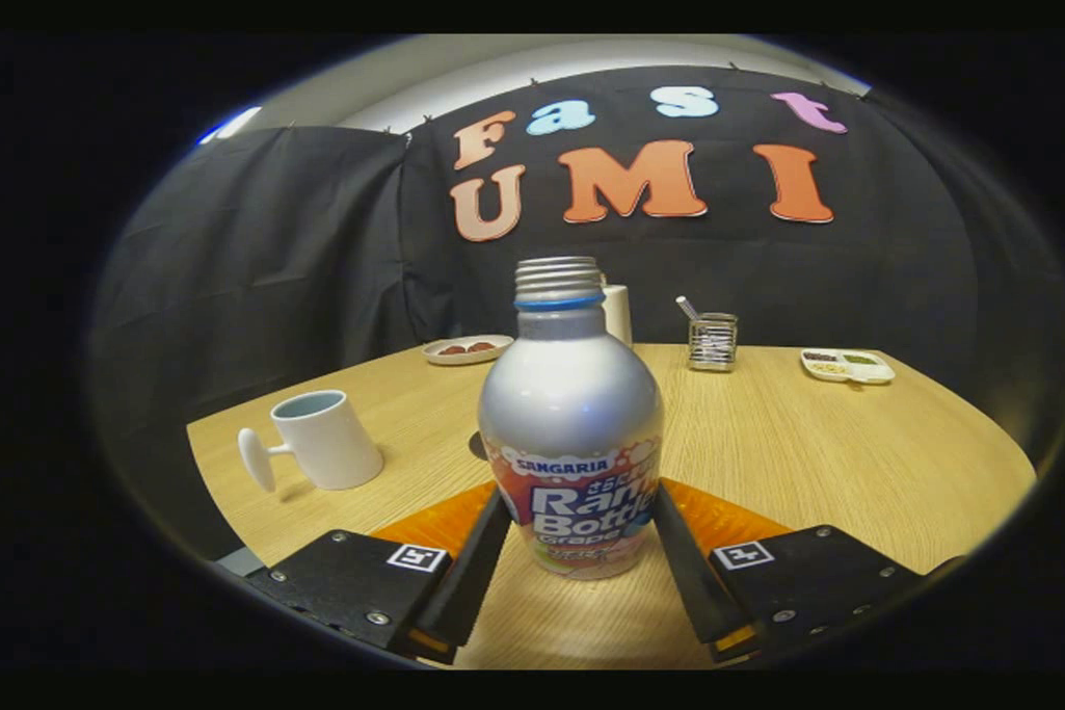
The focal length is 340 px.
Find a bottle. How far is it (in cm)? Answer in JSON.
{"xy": [571, 424], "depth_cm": 9.4}
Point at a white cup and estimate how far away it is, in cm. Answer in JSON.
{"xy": [324, 439], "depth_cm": 20.7}
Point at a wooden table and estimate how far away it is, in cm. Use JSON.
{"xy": [833, 446], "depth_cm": 23.4}
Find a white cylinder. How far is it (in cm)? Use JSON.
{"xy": [617, 313], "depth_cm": 56.7}
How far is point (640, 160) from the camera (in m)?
0.65
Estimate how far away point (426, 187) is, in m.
0.84
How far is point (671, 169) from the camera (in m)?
0.64
